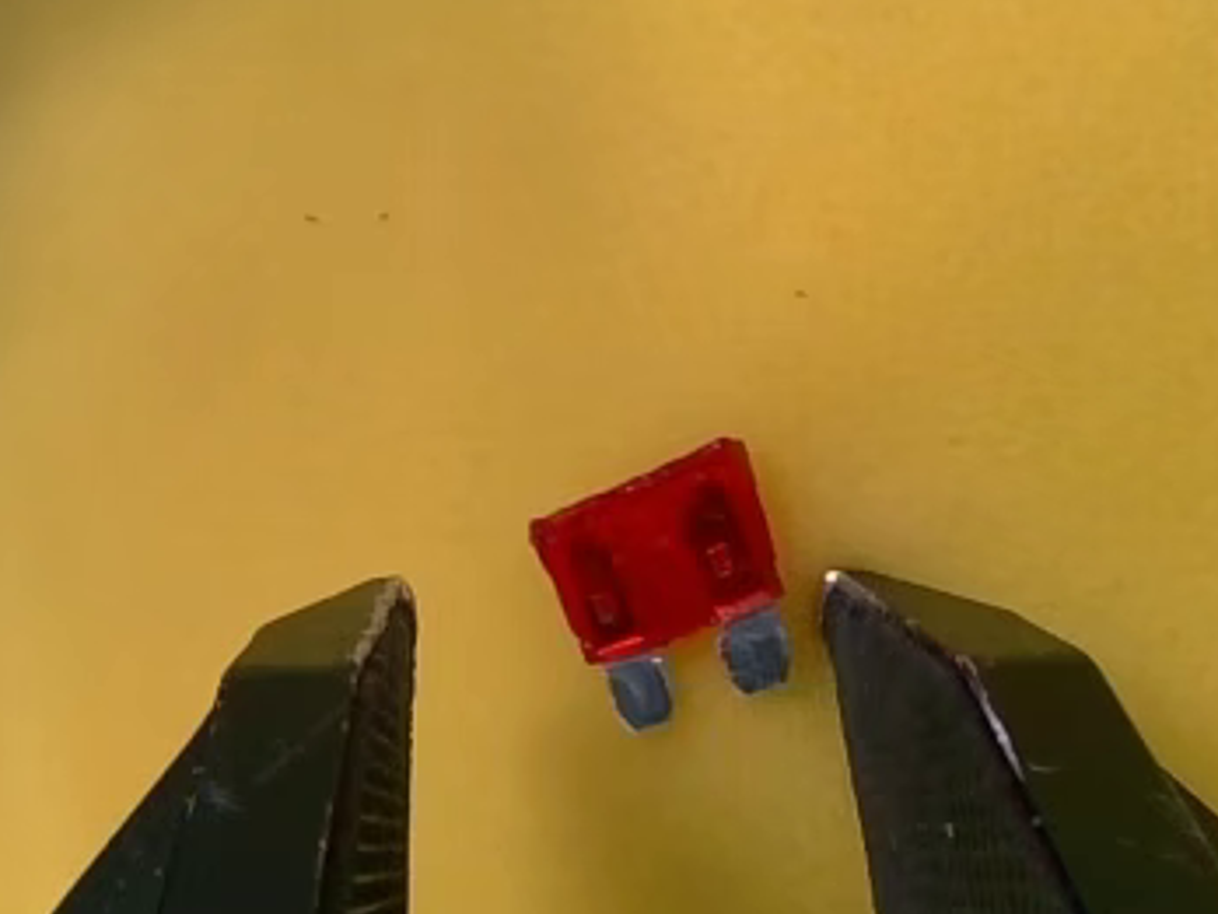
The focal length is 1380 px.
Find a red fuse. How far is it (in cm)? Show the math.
Position in the image: (659, 558)
Edges: (578, 636), (770, 551)
Apparent span = √((770 - 578)² + (636 - 551)²) = 210 px
Physical span ≈ 1.7 cm
Distance from the camera = focal length · physical span / apparent span = 1380 · 1.7 / 210 = 11.2 cm
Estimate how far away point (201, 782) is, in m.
0.07
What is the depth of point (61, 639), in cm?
16.8
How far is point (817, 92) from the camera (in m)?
0.11
